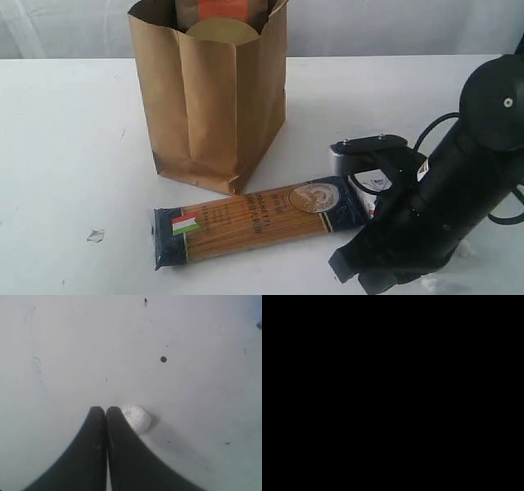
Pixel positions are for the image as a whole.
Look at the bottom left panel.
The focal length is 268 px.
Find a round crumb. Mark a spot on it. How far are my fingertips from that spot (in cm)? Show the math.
Where the fingertips would meet: at (103, 432), depth: about 12.0 cm
Round crumb: at (138, 419), depth: about 19.1 cm
Ahead = object depth - fingertip depth = 19.1 - 12.0 = 7.1 cm
Right of the fingertips: about 2.6 cm
Down from the fingertips: about 1.0 cm
Straight-line distance = sqrt(ahead^2 + right^2 + down^2) = sqrt(7.1^2 + 2.6^2 + 1.0^2) = 7.6 cm
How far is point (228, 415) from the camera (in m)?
0.184
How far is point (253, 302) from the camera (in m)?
0.165
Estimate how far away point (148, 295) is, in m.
0.180
